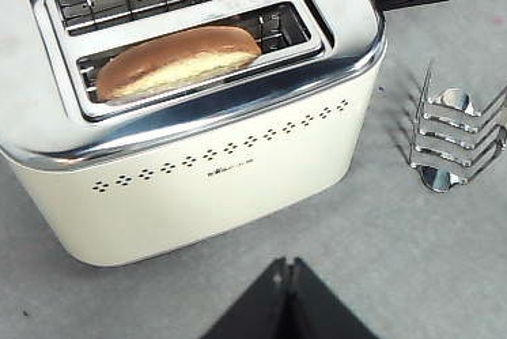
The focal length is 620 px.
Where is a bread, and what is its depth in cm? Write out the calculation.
Position in the image: (185, 57)
Opposite edges: (96, 83), (253, 38)
Size in the image = sqrt((253 - 96)^2 + (83 - 38)^2) = 163 px
Physical size ≈ 9.4 cm
Distance from the camera = focal length * physical size / size in the image = 620 * 9.4 / 163 = 35.8 cm
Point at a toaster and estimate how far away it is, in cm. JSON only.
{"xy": [136, 179], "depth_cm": 36.6}
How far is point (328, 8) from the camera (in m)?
0.393
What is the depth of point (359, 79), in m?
0.382
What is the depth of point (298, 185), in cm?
47.1
